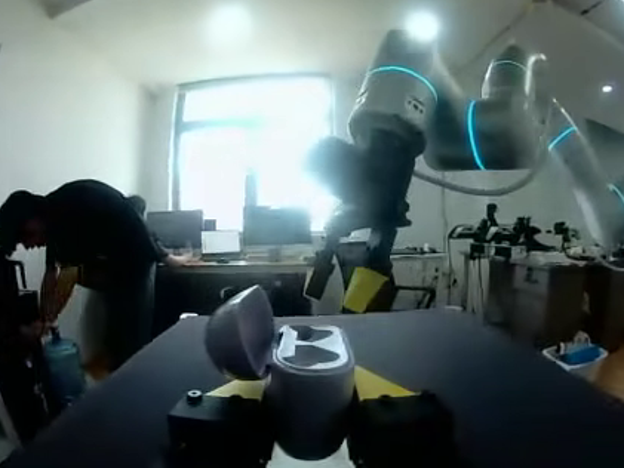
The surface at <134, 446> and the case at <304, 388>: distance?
Just about 0.27 metres.
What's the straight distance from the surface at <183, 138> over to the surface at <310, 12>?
They're about 1.83 metres apart.
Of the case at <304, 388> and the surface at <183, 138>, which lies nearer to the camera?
I'd say the case at <304, 388>.
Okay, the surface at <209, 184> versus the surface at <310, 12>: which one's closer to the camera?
The closer one is the surface at <310, 12>.
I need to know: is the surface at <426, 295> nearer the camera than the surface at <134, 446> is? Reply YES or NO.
NO
